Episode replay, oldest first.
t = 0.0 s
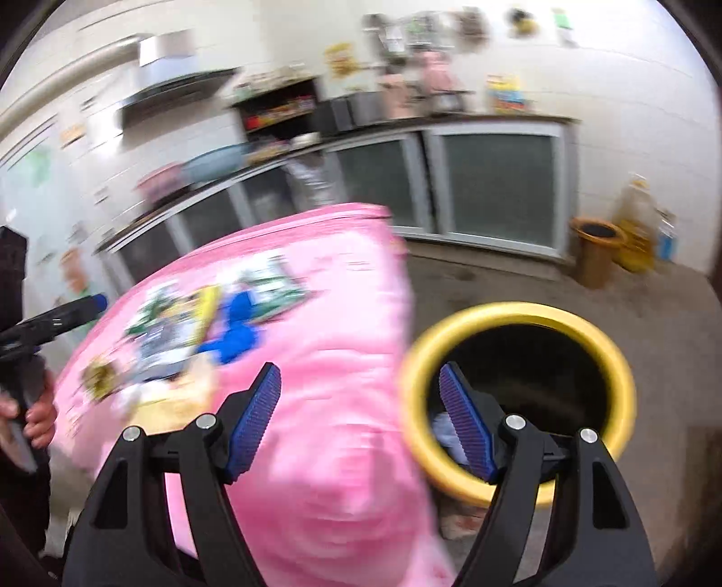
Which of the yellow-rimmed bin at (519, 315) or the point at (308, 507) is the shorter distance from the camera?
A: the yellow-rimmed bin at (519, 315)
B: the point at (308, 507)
B: the point at (308, 507)
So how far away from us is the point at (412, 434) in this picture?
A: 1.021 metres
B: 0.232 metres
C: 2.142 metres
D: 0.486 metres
B: 0.232 metres
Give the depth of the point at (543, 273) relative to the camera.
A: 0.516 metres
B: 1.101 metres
B: 1.101 metres
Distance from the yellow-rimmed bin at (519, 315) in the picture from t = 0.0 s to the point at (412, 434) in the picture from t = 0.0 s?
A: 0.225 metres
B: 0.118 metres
A: 0.225 metres
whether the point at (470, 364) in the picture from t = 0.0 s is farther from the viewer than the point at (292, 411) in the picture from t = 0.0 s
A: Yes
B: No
A: Yes
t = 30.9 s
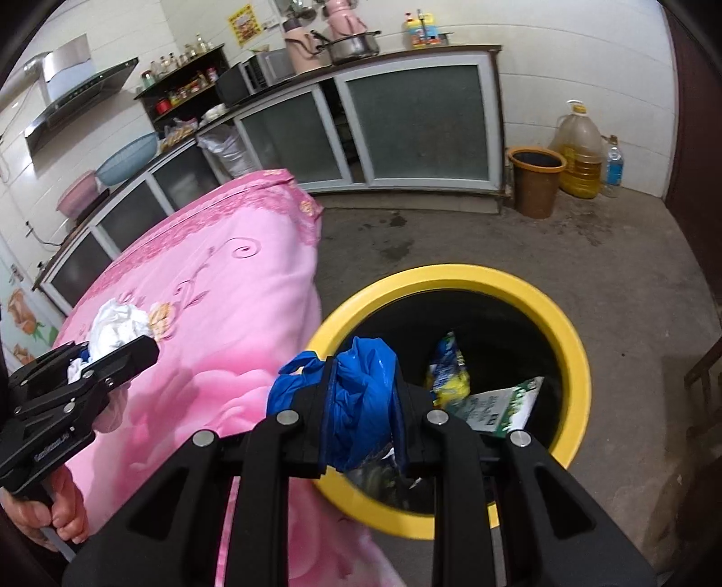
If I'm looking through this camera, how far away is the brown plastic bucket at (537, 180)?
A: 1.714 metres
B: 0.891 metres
B: 0.891 metres
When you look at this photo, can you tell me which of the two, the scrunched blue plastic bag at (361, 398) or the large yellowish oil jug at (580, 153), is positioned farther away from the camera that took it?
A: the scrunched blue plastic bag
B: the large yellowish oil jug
B: the large yellowish oil jug
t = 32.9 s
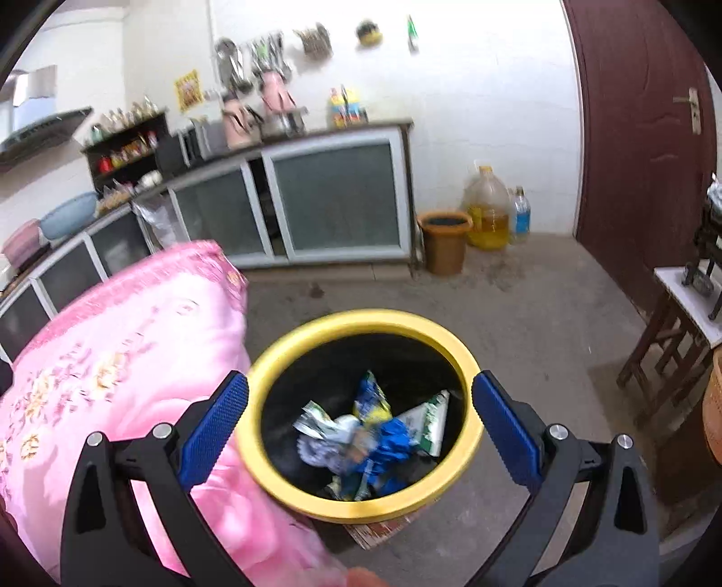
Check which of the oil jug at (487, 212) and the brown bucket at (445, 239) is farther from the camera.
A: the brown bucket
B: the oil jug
B: the oil jug
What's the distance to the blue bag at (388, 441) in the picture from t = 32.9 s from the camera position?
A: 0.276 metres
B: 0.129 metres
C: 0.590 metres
A: 0.276 metres
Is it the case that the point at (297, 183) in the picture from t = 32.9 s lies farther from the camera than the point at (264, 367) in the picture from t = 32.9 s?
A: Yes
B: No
A: Yes
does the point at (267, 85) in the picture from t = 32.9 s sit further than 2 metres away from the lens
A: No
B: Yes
A: No
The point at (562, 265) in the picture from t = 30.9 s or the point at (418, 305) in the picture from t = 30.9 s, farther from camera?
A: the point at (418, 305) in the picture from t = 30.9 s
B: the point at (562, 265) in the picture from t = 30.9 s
B: the point at (562, 265) in the picture from t = 30.9 s
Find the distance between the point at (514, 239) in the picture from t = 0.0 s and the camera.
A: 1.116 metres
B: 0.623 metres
A: 1.116 metres
